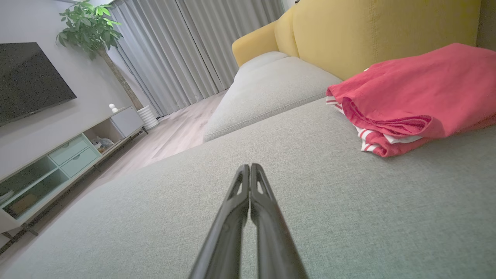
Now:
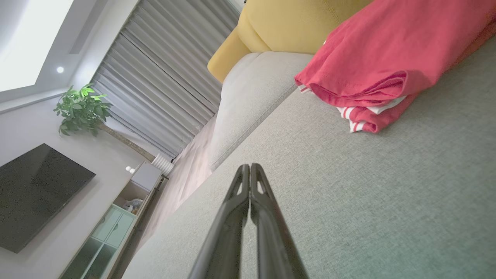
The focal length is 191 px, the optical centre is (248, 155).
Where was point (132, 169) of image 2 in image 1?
[115, 109]
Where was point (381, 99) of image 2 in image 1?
[400, 131]
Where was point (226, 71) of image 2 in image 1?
[247, 57]
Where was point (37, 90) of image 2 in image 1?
out of view
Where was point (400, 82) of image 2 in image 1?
[422, 125]
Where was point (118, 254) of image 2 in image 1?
[68, 184]
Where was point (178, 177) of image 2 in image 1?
[159, 136]
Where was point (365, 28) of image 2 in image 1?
[408, 72]
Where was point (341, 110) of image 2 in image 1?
[360, 130]
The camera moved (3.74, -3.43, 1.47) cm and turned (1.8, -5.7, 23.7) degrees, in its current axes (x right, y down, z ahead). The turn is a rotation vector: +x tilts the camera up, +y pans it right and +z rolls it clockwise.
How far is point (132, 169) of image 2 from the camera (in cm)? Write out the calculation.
Match in image 1: (115, 109)
Lens distortion: small
With the camera's turn undone = (115, 109) rotated by (-1.8, 5.7, -23.7) degrees = (136, 168)
Shift in x = 136 - 132 = 4 px, too small to triangulate
Estimated depth ≈ 295.3 cm
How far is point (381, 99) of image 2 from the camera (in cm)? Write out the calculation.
Match in image 1: (400, 131)
Lens distortion: small
With the camera's turn undone = (400, 131) rotated by (-1.8, 5.7, -23.7) degrees = (408, 68)
Shift in y = 68 - 99 = -31 px
Pixels from centre = 68 - 155 = -87 px
Depth = (focal length * move down - pixels from centre * move ahead) / shift = (191 * (-3.43) - (-87) * 1.47) / (-31) = (-655.13 - (-127.89)) / (-31) = -527.24 / (-31) = 17.0 cm
